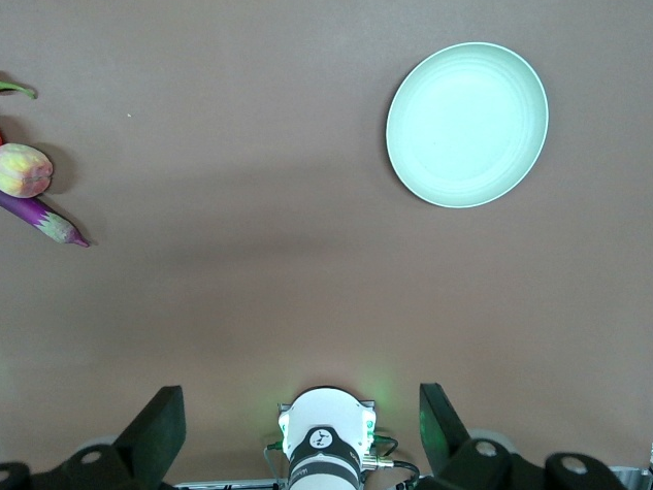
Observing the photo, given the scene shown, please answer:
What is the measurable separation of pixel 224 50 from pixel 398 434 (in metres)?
0.749

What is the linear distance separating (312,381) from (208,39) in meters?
0.592

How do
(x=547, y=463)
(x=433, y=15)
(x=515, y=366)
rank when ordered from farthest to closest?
(x=515, y=366)
(x=433, y=15)
(x=547, y=463)

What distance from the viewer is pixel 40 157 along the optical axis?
58.6cm

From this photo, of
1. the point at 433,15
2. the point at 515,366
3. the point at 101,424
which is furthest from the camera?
the point at 101,424

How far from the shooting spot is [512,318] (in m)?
0.688

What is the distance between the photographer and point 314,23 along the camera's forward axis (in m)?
0.538

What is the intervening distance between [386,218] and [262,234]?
0.201 metres

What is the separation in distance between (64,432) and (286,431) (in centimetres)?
47.4

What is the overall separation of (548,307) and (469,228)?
208 millimetres

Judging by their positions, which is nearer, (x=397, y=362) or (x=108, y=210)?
(x=108, y=210)

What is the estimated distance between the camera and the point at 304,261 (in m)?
0.663

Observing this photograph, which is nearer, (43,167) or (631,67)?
(631,67)

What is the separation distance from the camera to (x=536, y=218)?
24.54 inches

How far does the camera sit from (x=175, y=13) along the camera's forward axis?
1.773 ft

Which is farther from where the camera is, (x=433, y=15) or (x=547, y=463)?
(x=433, y=15)

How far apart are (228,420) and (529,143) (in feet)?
2.395

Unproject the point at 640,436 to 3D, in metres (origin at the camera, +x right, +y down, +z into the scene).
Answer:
(0.613, 0.375, 0.771)

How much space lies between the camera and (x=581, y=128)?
57.3 cm

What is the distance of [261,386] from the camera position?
758mm

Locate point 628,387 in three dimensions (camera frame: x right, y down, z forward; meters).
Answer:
(0.561, 0.265, 0.731)

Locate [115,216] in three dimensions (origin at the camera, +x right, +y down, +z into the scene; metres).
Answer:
(-0.343, -0.047, 0.646)

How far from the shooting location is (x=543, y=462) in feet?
2.636
